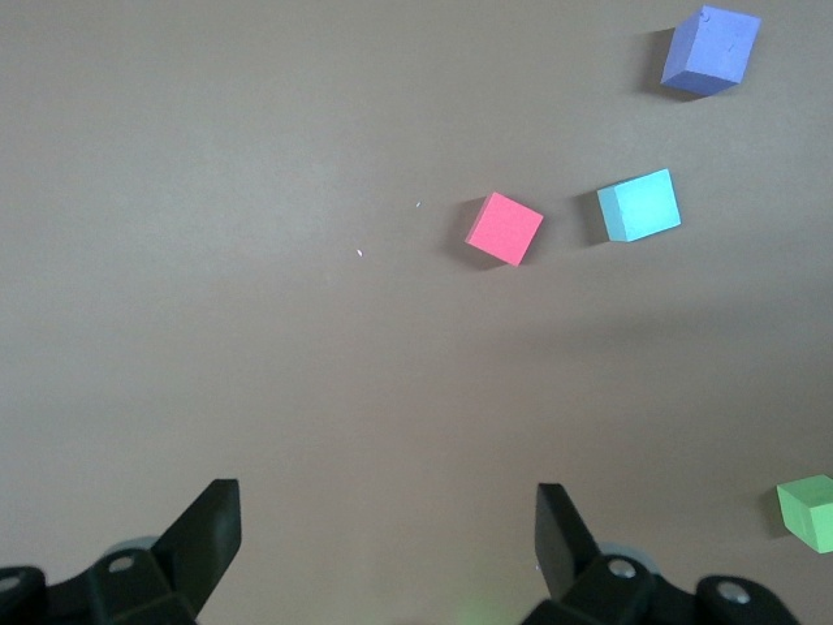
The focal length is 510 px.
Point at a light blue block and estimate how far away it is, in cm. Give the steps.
Location: (641, 208)
Edges: (632, 180), (648, 235)
Span in pixels = sqrt((648 - 632)^2 + (235 - 180)^2) = 57 px
Real span ≈ 6.1 cm
Depth = focal length * real span / span in pixels = 510 * 6.1 / 57 = 54.6 cm
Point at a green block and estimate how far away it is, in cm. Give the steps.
Location: (805, 500)
Edges: (805, 479), (805, 542)
Span in pixels = 542 - 479 = 63 px
Real span ≈ 7.6 cm
Depth = focal length * real span / span in pixels = 510 * 7.6 / 63 = 61.5 cm
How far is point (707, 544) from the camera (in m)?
0.671
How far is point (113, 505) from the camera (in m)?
0.672
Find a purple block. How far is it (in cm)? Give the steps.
Location: (712, 44)
Edges: (672, 41), (747, 60)
Span in pixels = sqrt((747 - 672)^2 + (60 - 41)^2) = 77 px
Real span ≈ 7.8 cm
Depth = focal length * real span / span in pixels = 510 * 7.8 / 77 = 51.7 cm
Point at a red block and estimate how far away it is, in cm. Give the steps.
Location: (504, 228)
Edges: (478, 216), (529, 241)
Span in pixels = sqrt((529 - 478)^2 + (241 - 216)^2) = 57 px
Real span ≈ 6.2 cm
Depth = focal length * real span / span in pixels = 510 * 6.2 / 57 = 55.5 cm
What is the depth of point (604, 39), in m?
0.561
